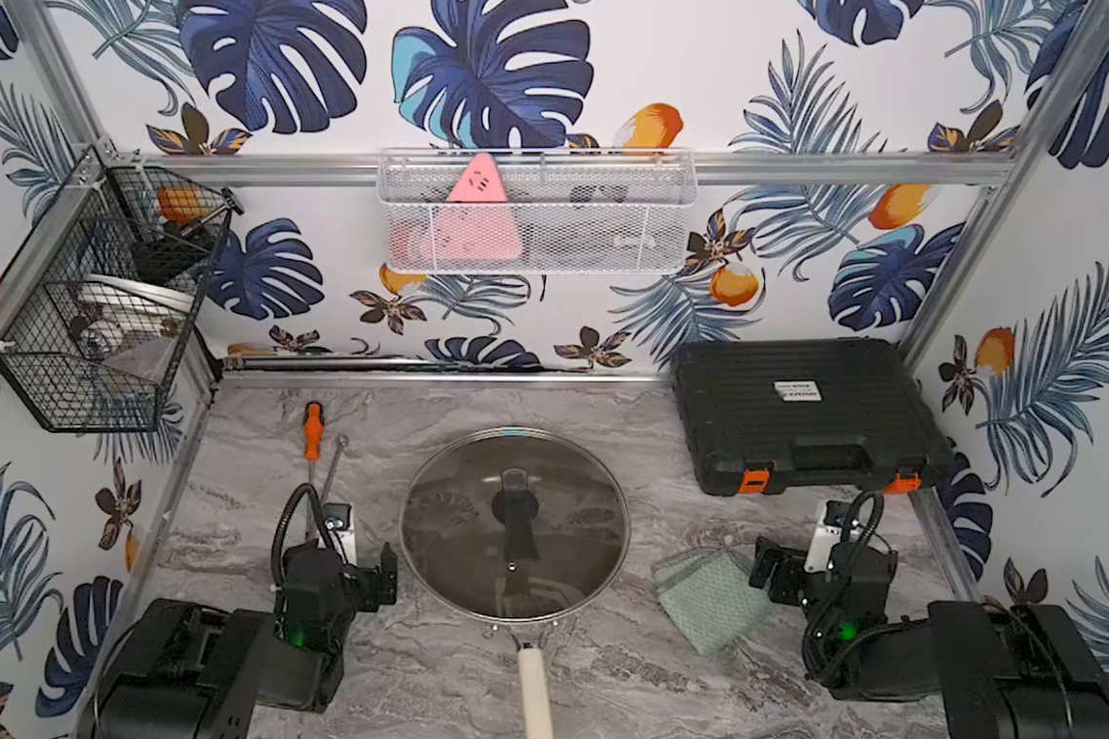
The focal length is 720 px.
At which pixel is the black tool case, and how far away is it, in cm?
(825, 408), 111.0 cm
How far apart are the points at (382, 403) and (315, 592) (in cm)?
53.6
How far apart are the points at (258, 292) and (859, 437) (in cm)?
95.2
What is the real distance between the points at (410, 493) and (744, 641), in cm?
48.5
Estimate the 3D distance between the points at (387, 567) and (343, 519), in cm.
9.8
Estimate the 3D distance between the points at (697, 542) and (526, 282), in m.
0.471
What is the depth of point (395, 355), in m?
1.299
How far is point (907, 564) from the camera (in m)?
1.014
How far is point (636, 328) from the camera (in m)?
1.199
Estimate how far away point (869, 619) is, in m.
0.761
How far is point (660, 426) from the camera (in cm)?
118.6
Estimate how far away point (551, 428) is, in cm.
117.4
